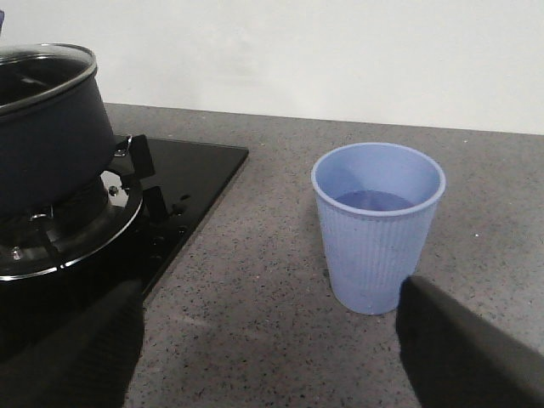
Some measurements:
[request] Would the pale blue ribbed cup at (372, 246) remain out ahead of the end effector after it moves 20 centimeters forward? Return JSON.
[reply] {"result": false}
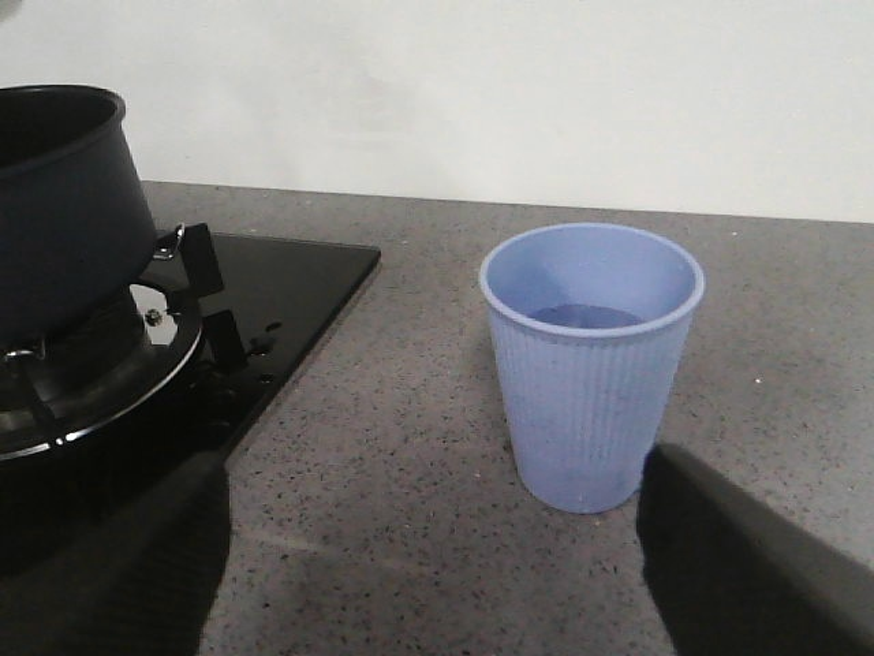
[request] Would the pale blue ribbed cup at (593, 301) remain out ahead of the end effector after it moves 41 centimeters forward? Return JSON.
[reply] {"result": false}
